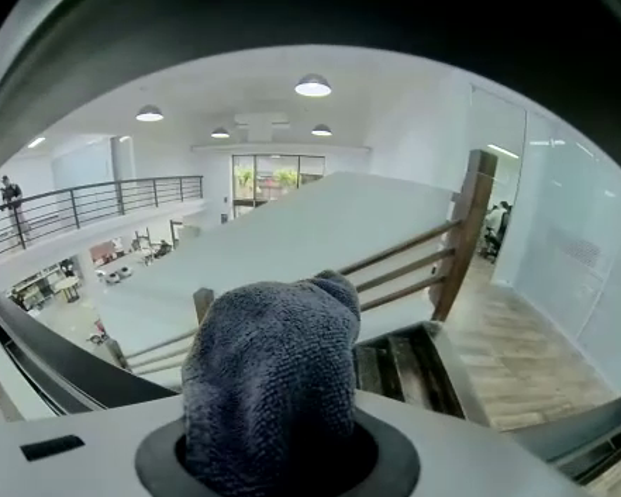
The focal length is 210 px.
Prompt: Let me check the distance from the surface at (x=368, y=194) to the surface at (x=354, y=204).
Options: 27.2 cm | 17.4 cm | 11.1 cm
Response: 11.1 cm

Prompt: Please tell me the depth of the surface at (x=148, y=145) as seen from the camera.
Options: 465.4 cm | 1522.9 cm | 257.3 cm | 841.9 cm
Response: 465.4 cm

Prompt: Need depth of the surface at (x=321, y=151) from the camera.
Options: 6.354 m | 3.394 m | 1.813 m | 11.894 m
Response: 6.354 m

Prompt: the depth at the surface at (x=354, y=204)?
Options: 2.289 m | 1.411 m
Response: 1.411 m

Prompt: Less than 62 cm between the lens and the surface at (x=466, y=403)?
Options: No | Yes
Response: No

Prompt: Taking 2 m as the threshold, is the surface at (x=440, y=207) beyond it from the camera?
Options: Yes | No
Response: No

